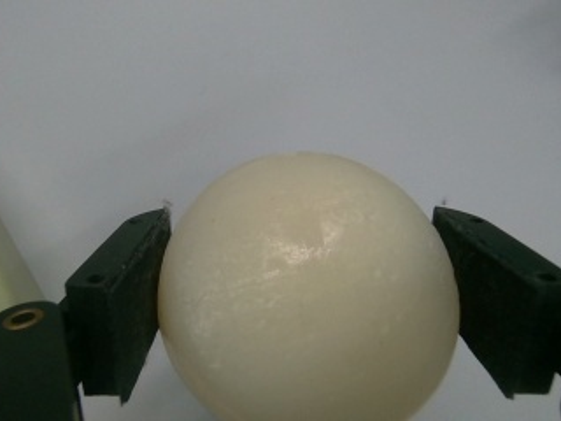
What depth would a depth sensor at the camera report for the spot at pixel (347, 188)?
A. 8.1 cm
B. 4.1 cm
A
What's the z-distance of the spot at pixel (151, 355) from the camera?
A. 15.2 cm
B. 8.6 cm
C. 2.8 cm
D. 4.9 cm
A
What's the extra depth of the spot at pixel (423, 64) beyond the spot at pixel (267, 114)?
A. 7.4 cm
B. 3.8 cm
B
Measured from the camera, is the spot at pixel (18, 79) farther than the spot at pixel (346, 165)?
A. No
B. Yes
B
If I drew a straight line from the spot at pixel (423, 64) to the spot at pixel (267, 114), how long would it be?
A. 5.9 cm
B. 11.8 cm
B
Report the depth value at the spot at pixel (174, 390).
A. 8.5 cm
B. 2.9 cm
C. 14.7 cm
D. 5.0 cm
C
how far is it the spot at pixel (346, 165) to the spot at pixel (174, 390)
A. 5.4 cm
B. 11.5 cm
B
